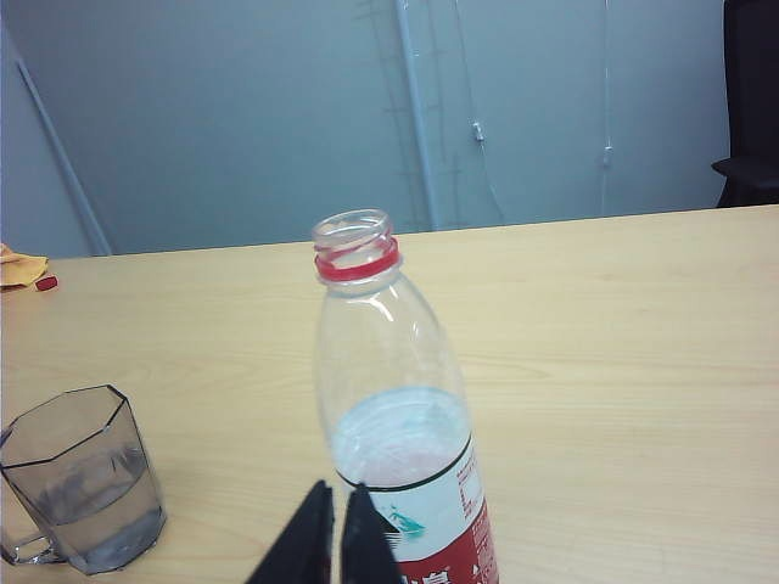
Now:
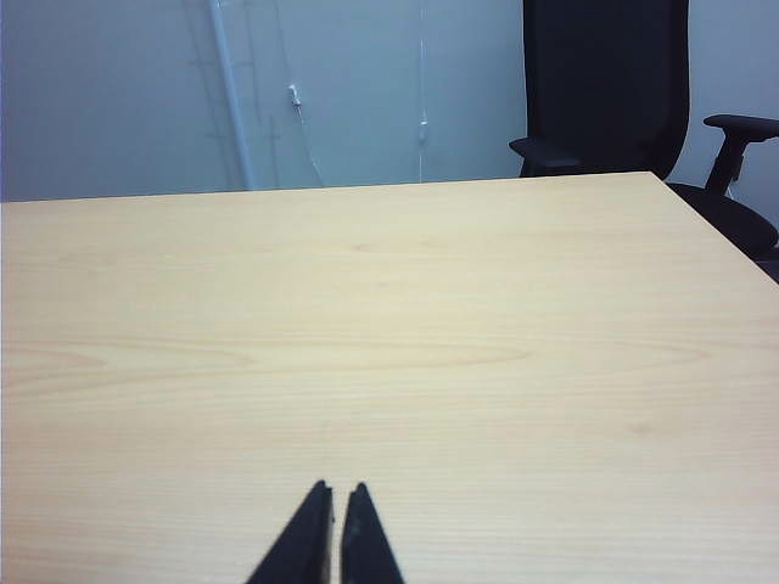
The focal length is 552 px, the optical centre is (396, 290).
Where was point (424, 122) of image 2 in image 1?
[608, 146]
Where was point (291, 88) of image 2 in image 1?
[475, 125]
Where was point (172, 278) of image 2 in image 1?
[445, 304]
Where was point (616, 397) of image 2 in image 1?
out of view
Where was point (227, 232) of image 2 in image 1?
[477, 265]
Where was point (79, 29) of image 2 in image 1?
[295, 90]
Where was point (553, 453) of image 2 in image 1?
out of view
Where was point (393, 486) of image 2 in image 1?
[714, 483]
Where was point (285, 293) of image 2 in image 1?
[551, 318]
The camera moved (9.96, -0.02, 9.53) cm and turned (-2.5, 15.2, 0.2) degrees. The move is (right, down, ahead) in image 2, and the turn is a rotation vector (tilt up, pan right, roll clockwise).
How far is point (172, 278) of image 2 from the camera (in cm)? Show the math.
Same point in image 1: (445, 304)
Lens distortion: small
With the camera's turn undone = (445, 304) rotated by (2.5, -15.2, -0.2) degrees = (297, 280)
Disparity in x = 297 − 172 = 125 px
Pixels from centre = 297 − 396 = -99 px
Depth = (focal length × move right − pixels from centre × move ahead) / disparity = (552 × 9.96 − (-99) × 9.53) / 125 = (5497.92 − (-943.47)) / 125 = 6441.39 / 125 = 51.5 cm
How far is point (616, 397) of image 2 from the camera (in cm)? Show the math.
Same point in image 1: out of view, so can't triangulate
Estimated depth ≈ 33.5 cm
